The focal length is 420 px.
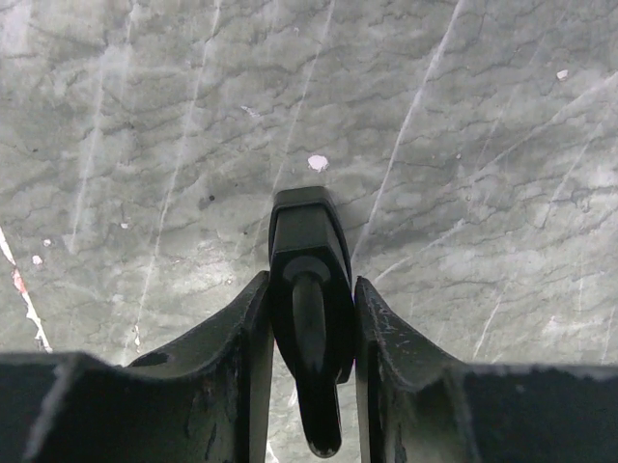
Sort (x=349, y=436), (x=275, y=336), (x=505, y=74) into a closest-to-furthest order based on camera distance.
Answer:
(x=275, y=336), (x=505, y=74), (x=349, y=436)

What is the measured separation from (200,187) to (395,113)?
0.077 m

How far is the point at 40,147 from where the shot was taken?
5.78 inches

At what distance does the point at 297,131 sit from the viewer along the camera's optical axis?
15.1 centimetres

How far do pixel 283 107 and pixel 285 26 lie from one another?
26 mm

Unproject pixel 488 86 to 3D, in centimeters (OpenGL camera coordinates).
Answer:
(6.6, 5.4, -15.0)

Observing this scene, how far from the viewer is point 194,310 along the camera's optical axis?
17.8cm

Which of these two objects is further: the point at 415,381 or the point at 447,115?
the point at 447,115

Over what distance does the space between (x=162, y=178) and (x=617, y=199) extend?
7.47 inches

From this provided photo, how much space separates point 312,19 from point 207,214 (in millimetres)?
79

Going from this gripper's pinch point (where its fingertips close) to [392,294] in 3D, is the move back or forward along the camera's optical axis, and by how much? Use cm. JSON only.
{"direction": "forward", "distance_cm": 3.4}

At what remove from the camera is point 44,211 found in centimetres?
15.6

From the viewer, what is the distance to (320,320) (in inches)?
4.34

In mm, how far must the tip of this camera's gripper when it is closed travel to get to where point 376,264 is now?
37

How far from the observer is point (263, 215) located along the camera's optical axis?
0.536 ft

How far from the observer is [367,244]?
172 millimetres

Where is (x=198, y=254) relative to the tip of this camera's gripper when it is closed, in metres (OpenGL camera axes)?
(-0.047, 0.009, -0.018)

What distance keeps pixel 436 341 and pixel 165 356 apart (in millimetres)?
150

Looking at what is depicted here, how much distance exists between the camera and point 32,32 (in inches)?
5.24

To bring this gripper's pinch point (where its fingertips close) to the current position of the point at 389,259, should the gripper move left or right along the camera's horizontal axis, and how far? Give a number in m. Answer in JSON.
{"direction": "right", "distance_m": 0.031}

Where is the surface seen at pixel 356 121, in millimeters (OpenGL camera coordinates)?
(18, 40, -152)

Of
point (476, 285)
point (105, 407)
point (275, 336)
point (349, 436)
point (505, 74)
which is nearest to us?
point (105, 407)

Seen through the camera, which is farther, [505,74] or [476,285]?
[476,285]

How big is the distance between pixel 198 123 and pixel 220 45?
0.088ft

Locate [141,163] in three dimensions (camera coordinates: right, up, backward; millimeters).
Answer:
(-59, 24, -152)

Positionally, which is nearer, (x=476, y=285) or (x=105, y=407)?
(x=105, y=407)

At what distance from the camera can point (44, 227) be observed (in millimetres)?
158
